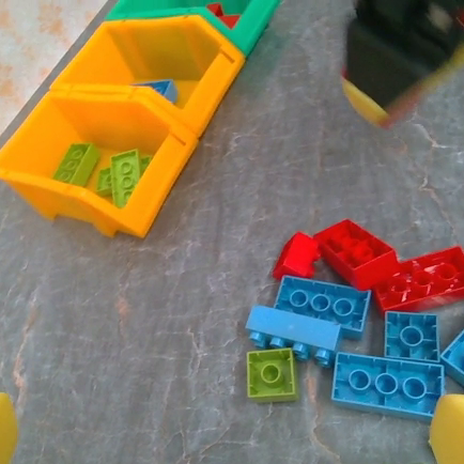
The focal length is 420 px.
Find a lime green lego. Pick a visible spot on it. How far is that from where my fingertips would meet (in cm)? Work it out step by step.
Where the fingertips would meet: at (222, 413), depth ≈ 9.4 cm
Lime green lego: at (271, 369), depth ≈ 29.3 cm
Ahead = object depth − fingertip depth = 29.3 − 9.4 = 19.9 cm
Right of the fingertips ≈ 3.6 cm
Down from the fingertips ≈ 4.3 cm
Straight-line distance = √(ahead² + right² + down²) = √(19.9² + 3.6² + 4.3²) = 20.7 cm
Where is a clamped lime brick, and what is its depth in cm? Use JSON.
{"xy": [76, 168], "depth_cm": 46.8}
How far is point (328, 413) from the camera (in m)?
0.282
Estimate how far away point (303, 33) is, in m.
0.500
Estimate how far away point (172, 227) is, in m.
0.410
